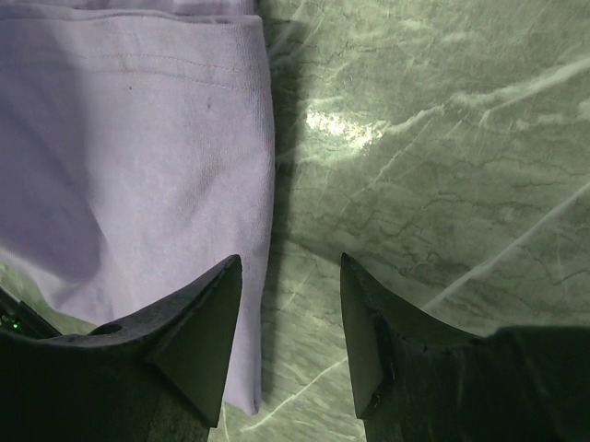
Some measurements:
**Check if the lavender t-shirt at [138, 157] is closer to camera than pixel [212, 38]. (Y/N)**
N

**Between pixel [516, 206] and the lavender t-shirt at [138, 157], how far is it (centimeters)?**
Estimated: 15.7 centimeters.

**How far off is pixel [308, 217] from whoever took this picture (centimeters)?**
Depth: 15.1 centimeters.

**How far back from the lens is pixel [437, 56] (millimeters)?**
The depth is 100 millimeters.

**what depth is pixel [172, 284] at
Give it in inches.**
It's about 8.0 inches away.

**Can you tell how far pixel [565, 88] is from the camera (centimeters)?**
8.9 centimeters or so.

